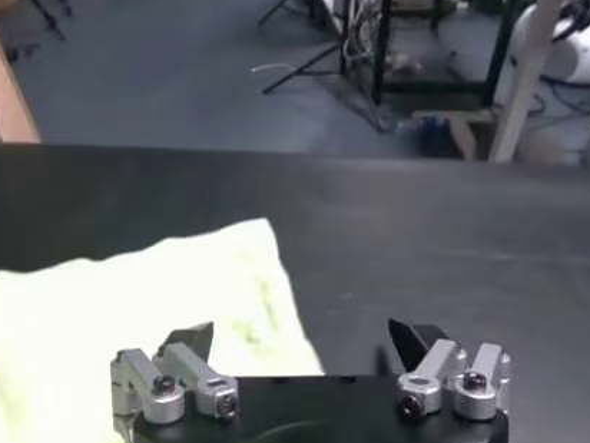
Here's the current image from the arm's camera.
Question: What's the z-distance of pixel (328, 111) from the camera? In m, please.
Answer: 2.06 m

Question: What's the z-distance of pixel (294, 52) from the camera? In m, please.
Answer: 2.62 m

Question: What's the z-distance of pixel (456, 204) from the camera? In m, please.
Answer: 0.31 m

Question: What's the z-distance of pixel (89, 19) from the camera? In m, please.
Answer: 3.11 m

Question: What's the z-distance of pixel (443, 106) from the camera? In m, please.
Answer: 2.06 m

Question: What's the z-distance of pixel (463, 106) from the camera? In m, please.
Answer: 2.06 m

